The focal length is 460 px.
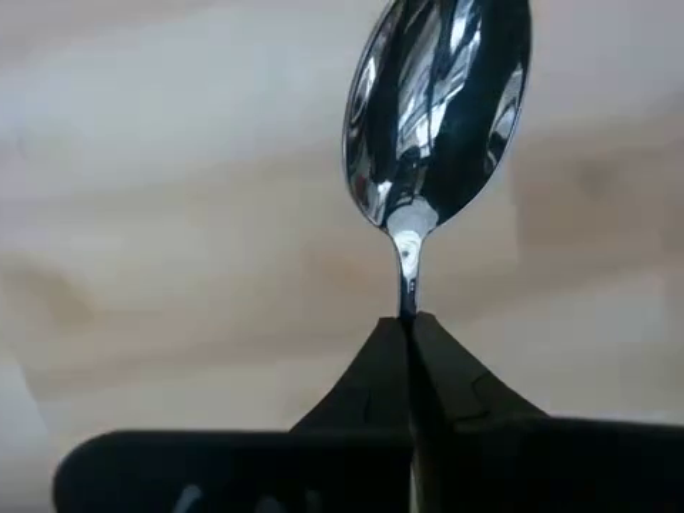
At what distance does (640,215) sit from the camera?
0.181 meters

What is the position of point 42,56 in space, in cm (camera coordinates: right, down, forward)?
(-11.9, -7.9, 18.3)

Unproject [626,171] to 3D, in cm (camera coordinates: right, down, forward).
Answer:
(11.2, -3.3, 17.8)

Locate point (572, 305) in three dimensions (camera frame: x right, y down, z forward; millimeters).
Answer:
(95, 20, 189)

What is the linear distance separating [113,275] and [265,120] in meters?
0.093

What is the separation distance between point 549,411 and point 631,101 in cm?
13.1

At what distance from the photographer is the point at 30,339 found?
0.204 m

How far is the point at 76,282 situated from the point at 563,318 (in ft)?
0.681

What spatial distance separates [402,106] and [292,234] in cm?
10.0

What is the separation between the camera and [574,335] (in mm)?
191

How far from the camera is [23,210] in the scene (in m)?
0.194

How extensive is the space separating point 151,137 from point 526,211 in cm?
15.4

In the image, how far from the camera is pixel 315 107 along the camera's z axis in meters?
0.181

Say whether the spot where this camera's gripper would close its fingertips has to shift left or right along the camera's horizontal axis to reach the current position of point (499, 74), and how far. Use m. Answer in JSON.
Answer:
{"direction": "right", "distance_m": 0.021}

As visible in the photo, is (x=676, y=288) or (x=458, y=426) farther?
(x=676, y=288)

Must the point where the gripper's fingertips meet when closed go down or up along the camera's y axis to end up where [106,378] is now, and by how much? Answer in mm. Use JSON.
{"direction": "down", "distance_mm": 35}

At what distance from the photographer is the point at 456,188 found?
0.338 feet

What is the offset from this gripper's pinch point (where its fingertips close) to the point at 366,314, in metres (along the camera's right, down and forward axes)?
(-0.001, 0.005, 0.086)

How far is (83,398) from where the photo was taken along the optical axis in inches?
8.17

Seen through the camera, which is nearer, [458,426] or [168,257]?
[458,426]

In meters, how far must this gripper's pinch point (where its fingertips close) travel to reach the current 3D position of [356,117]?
0.051

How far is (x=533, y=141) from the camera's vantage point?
17.8cm

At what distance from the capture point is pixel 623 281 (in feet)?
0.610

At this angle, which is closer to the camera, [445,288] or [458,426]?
[458,426]
